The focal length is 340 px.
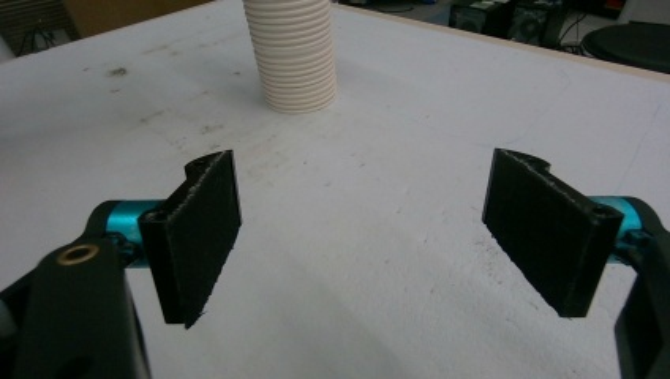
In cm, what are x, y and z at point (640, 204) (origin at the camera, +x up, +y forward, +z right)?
(-0.4, 8.1, 7.3)

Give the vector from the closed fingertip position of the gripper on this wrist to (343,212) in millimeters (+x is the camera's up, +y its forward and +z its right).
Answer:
(-9, 113, -3)

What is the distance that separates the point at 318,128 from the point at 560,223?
23.9 centimetres

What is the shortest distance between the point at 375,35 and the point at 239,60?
182 mm

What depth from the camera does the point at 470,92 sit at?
0.329 m

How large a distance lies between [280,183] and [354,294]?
4.08 inches

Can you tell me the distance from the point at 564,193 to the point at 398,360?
0.112 m

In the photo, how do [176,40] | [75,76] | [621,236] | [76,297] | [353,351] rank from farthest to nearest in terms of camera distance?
[176,40], [75,76], [353,351], [621,236], [76,297]

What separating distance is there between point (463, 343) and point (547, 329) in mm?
41

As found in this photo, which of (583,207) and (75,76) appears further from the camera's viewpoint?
(75,76)

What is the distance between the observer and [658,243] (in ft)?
0.228

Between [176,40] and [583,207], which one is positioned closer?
[583,207]

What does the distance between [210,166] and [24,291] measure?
47 millimetres

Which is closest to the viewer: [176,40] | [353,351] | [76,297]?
[76,297]

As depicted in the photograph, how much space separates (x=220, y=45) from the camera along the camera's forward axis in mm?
470

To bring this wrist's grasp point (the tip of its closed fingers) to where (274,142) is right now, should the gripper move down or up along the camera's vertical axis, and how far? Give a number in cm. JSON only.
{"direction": "up", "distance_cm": 4.5}

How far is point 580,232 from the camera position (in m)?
0.073

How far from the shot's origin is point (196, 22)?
553mm

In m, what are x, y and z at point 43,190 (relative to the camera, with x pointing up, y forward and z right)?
(-0.001, 0.263, -0.225)

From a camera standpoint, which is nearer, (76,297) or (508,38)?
(76,297)

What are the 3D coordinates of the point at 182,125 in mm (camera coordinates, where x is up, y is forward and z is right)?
(59, 320, -142)

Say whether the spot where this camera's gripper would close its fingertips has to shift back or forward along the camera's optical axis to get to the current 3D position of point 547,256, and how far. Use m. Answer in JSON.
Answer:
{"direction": "back", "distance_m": 0.029}

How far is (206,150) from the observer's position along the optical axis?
0.287m

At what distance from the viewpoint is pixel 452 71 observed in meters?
0.363

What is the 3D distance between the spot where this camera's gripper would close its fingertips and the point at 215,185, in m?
0.046

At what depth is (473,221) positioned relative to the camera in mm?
212

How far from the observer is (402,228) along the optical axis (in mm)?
213
